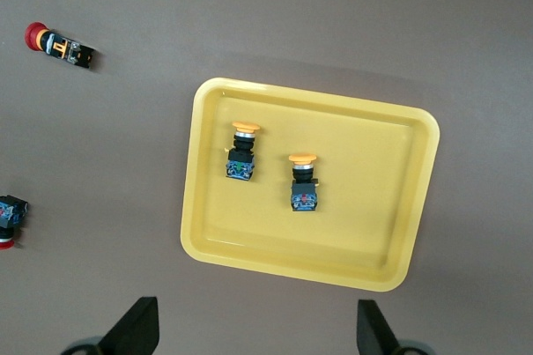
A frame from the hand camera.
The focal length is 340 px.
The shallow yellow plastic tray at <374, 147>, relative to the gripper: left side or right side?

Right

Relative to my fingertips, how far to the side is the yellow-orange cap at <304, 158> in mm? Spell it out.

Forty-one millimetres to the right

